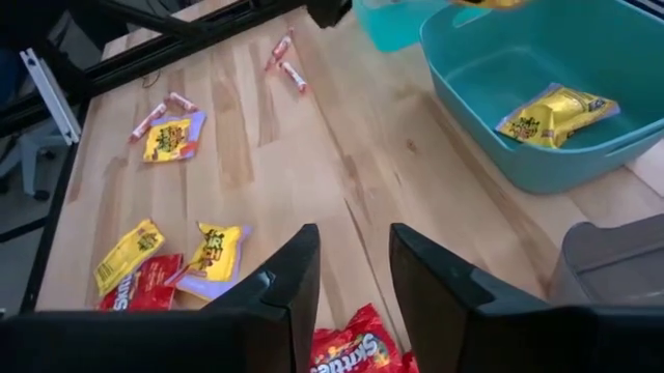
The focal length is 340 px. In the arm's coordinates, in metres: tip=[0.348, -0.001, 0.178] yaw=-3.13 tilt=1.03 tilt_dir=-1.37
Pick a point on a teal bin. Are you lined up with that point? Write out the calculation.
Teal bin: pixel (584, 45)
Where the gripper would land if lowered vertically: (418, 351)
Offset right in the picture ≈ 0.196 m
Offset up in the picture ≈ 0.243 m
Picture right, in the arm's axes = (cos(yaw), sin(yaw)) = (cos(-3.13), sin(-3.13)) = (-1.000, -0.012)
Picture up, in the arm's axes = (-sin(yaw), cos(yaw)) = (0.012, -1.000)
Move = offset right * picture right + offset up * picture up = 0.196 * (-1.000, -0.012) + 0.243 * (0.012, -1.000) = (-0.193, -0.245) m
New position = tip + move = (0.348, -0.001) + (-0.193, -0.245) = (0.155, -0.246) m
Length of the move = sqrt((-0.193)^2 + (-0.245)^2) = 0.312 m
Lined up (within 0.02 m)? 0.312 >= 0.02, so no
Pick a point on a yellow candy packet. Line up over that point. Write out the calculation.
Yellow candy packet: pixel (141, 241)
Where the gripper would land if lowered vertically: (418, 351)
Offset right in the picture ≈ -0.270 m
Offset up in the picture ≈ 0.116 m
Picture right, in the arm's axes = (cos(yaw), sin(yaw)) = (cos(-3.13), sin(-3.13)) = (-1.000, -0.012)
Picture up, in the arm's axes = (-sin(yaw), cos(yaw)) = (0.012, -1.000)
Move = offset right * picture right + offset up * picture up = -0.270 * (-1.000, -0.012) + 0.116 * (0.012, -1.000) = (0.271, -0.113) m
New position = tip + move = (0.348, -0.001) + (0.271, -0.113) = (0.619, -0.114) m
Length of the move = sqrt(0.271^2 + (-0.113)^2) = 0.294 m
Lined up already (within 0.02 m)? 0.294 >= 0.02, so no
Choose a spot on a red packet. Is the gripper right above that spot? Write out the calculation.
Red packet: pixel (141, 293)
Where the gripper would land if lowered vertically: (418, 351)
Offset right in the picture ≈ -0.238 m
Offset up in the picture ≈ 0.055 m
Picture right, in the arm's axes = (cos(yaw), sin(yaw)) = (cos(-3.13), sin(-3.13)) = (-1.000, -0.012)
Picture up, in the arm's axes = (-sin(yaw), cos(yaw)) = (0.012, -1.000)
Move = offset right * picture right + offset up * picture up = -0.238 * (-1.000, -0.012) + 0.055 * (0.012, -1.000) = (0.239, -0.052) m
New position = tip + move = (0.348, -0.001) + (0.239, -0.052) = (0.587, -0.053) m
Length of the move = sqrt(0.239^2 + (-0.052)^2) = 0.245 m
Lined up (within 0.02 m)? 0.245 >= 0.02, so no
